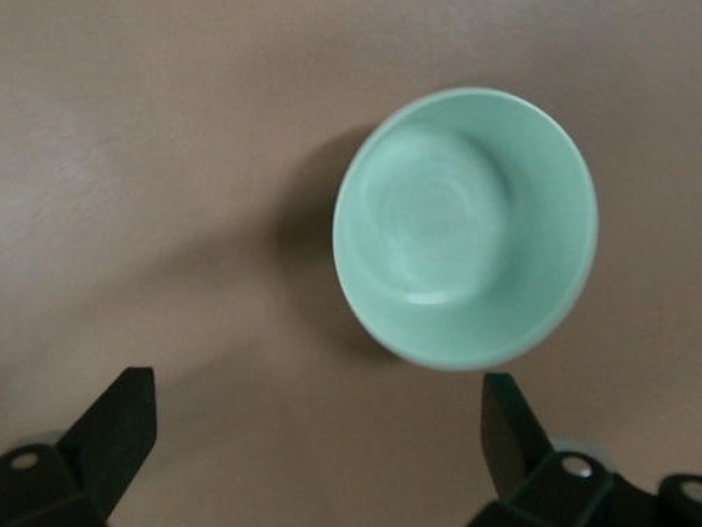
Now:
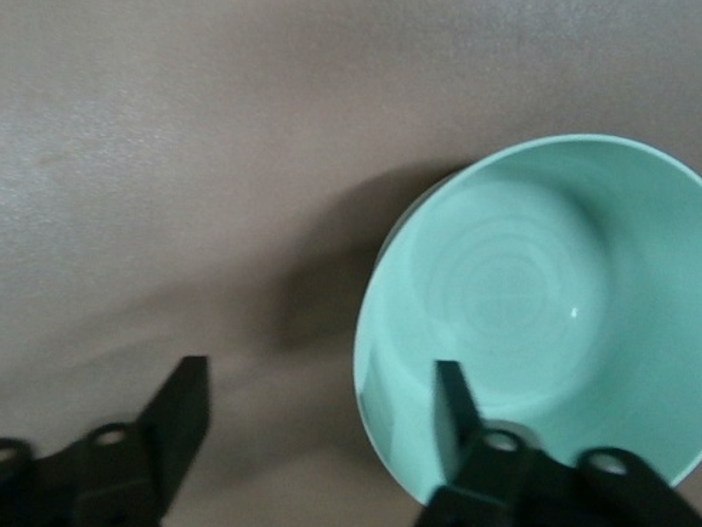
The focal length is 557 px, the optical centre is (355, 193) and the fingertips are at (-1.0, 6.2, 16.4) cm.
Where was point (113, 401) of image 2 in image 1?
[174, 318]
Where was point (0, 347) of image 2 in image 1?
[77, 280]
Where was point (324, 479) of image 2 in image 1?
[322, 365]
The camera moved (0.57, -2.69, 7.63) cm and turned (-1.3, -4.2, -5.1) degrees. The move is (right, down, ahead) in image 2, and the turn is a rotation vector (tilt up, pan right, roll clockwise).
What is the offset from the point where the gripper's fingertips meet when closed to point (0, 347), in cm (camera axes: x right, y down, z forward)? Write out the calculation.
Match in image 1: (77, 280)
Lens distortion: small
With the camera's turn undone = (77, 280) rotated by (1.3, 4.2, 5.1) degrees = (121, 242)
Parallax in x = 121 - 0 = 121 px
Pixels from centre = 121 - 355 = -234 px
Depth = (focal length · move right - pixels from centre · move ahead) / parallax = (557 · 0.57 - (-234) · 7.63) / 121 = (317.49 - (-1785.42)) / 121 = 2102.91 / 121 = 17.4 cm
Right of the camera = (x - centre x) · depth / focal length = (0 - 355) · 17.4 / 557 = -11.1 cm
Down from the camera = (y - centre y) · depth / focal length = (347 - 193) · 17.4 / 557 = 4.8 cm
Offset = (right, down, depth) - fingertips = (-11.1, 4.8, 17.4) - (-1.0, 6.2, 16.4) = (-10.1, -1.4, 1.0) cm
If I closed now, would that point be between the fingertips? no
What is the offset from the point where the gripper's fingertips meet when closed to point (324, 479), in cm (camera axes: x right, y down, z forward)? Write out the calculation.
Match in image 1: (322, 365)
Lens distortion: small
With the camera's turn undone = (322, 365) rotated by (1.3, 4.2, 5.1) degrees = (348, 349)
Parallax in y = 349 - 479 = -130 px
Pixels from centre = 349 - 193 = 156 px
Depth = (focal length · move down - pixels from centre · move ahead) / parallax = (557 · (-2.69) - 156 · 7.63) / (-130) = (-1498.33 - 1190.28) / (-130) = -2688.61 / (-130) = 20.7 cm
Right of the camera = (x - centre x) · depth / focal length = (324 - 355) · 20.7 / 557 = -1.2 cm
Down from the camera = (y - centre y) · depth / focal length = (479 - 193) · 20.7 / 557 = 10.6 cm
Offset = (right, down, depth) - fingertips = (-1.2, 10.6, 20.7) - (-1.0, 6.2, 16.4) = (-0.2, 4.4, 4.3) cm
If I closed now, would that point be between the fingertips? no
